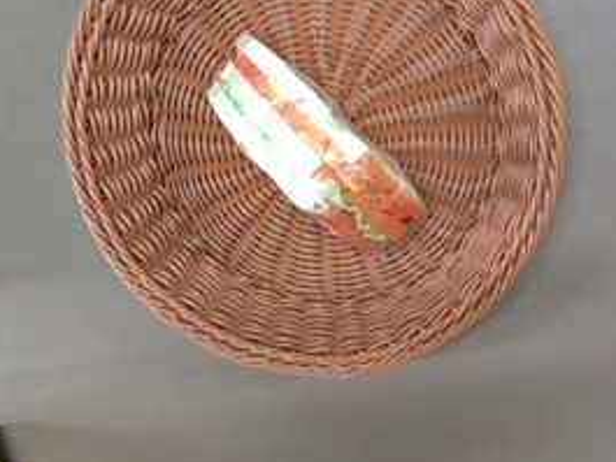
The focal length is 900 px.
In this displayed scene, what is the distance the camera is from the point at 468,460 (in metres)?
0.617

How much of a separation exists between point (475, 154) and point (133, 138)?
21.3 cm

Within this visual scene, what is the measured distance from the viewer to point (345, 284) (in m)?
0.597

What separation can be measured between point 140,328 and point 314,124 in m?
0.229

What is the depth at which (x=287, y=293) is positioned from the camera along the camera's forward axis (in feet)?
1.986

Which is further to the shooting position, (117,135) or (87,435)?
(87,435)

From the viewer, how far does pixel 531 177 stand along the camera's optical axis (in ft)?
1.735

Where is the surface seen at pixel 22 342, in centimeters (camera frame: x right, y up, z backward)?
(-19.3, -7.9, -66.8)

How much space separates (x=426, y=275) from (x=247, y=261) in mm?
117

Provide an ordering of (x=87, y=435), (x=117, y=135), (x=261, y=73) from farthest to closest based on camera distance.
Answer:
(x=87, y=435) → (x=117, y=135) → (x=261, y=73)

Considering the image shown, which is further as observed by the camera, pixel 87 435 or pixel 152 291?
pixel 87 435

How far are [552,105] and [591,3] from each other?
0.084 metres

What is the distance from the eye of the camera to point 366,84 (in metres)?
0.578

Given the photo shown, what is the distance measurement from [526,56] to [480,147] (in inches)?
2.78

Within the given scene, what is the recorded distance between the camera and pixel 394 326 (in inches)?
22.48

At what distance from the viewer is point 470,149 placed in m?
0.568

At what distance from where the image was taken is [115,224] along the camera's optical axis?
583 mm

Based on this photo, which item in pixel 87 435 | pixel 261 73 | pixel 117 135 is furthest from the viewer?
pixel 87 435

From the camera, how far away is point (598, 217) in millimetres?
570

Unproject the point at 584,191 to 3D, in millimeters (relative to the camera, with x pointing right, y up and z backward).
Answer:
(179, 27, -569)

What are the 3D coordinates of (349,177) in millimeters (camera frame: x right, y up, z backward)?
(23, 27, -474)

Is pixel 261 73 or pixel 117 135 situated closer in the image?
pixel 261 73

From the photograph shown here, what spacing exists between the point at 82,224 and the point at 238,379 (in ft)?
0.477
